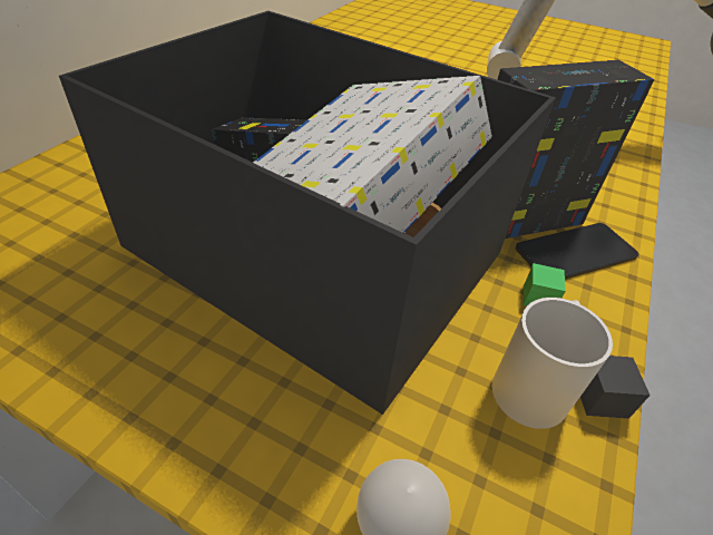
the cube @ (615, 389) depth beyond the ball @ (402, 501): 0.113 m.
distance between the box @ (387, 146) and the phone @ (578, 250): 0.395 m.
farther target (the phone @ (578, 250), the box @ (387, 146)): The phone.
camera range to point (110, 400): 0.461 m.
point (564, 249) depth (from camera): 0.657 m.
